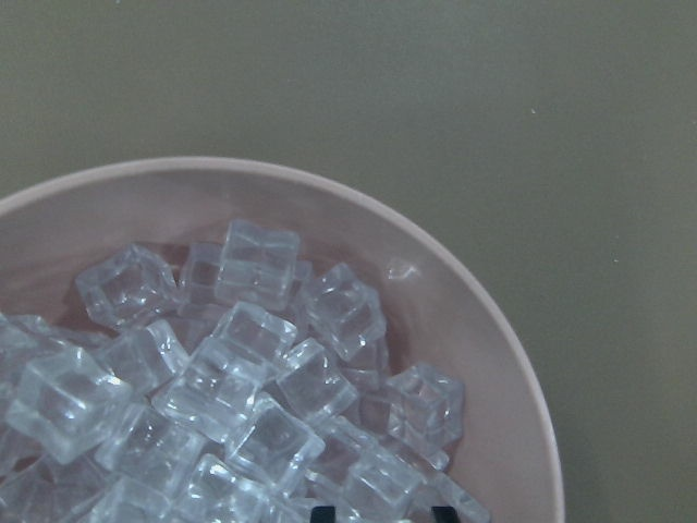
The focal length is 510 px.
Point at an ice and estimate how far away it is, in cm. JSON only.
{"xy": [257, 260], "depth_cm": 17.0}
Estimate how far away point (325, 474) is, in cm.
16.9
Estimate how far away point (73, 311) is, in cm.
17.5
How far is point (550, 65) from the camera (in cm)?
27.8
